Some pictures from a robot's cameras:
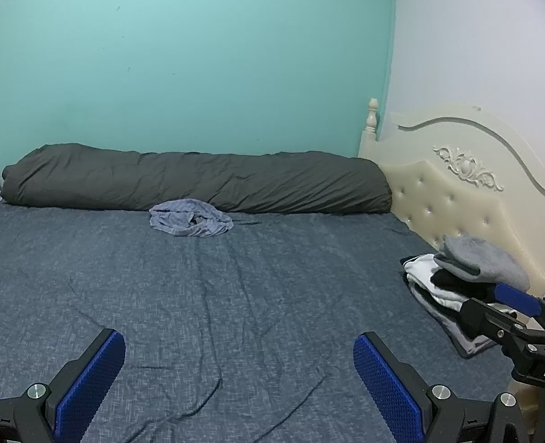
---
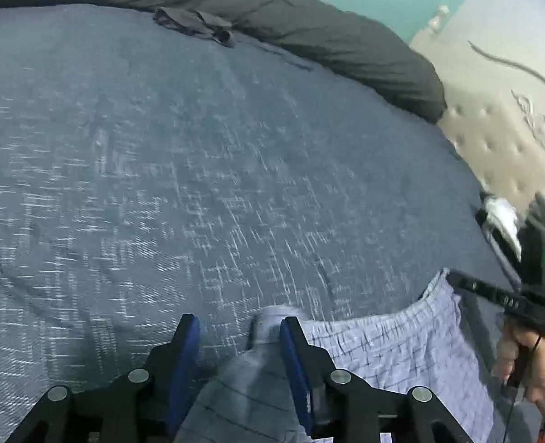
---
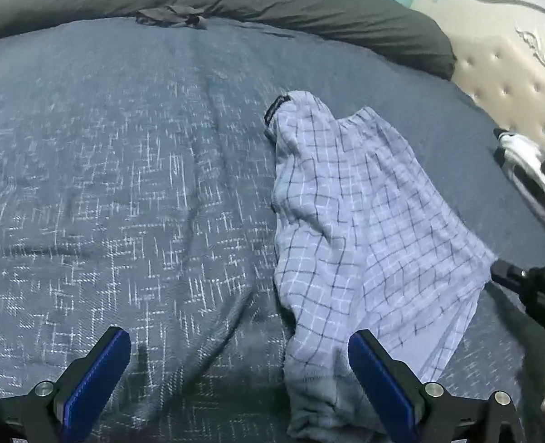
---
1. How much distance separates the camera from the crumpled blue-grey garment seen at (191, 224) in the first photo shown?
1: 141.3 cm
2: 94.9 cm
2
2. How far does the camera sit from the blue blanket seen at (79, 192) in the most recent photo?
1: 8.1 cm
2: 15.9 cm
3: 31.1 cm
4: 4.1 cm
2
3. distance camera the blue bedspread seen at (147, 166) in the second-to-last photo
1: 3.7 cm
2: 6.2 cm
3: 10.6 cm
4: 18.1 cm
4
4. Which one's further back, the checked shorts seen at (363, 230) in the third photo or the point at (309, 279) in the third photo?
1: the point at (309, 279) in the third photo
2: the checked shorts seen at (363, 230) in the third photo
2
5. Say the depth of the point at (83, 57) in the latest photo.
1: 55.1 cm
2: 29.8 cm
2
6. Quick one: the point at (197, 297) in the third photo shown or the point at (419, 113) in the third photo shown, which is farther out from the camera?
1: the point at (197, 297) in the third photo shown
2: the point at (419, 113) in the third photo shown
2
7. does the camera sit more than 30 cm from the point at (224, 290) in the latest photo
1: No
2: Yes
1
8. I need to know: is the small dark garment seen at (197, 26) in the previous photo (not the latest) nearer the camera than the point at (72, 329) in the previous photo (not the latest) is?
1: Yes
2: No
2
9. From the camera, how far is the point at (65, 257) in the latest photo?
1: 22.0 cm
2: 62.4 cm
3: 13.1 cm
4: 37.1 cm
3
